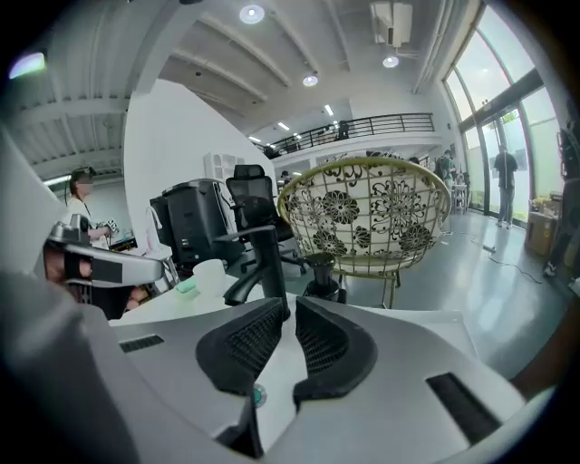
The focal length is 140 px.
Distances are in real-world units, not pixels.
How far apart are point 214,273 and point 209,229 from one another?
3.933ft

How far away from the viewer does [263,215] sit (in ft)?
4.470

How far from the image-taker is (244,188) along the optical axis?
4.462 feet

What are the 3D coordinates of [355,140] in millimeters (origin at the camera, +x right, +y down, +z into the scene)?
(2454, -3283, 4220)

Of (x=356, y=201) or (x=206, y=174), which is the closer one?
(x=356, y=201)

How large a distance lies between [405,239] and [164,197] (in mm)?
2005

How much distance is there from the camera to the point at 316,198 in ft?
0.914

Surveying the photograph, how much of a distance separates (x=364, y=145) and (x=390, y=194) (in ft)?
18.258

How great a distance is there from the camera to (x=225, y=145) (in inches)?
111.59

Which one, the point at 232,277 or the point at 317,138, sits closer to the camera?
the point at 232,277

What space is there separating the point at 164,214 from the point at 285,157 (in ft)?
17.989

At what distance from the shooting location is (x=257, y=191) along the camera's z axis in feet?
4.640

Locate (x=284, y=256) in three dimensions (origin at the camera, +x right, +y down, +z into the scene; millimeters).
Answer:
(-51, 271, 1335)

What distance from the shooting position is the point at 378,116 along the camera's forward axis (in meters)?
3.440

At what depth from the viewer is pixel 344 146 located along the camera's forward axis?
4.500 meters

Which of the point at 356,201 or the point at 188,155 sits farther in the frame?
the point at 188,155

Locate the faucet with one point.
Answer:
(264, 264)

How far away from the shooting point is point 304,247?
41.4 centimetres
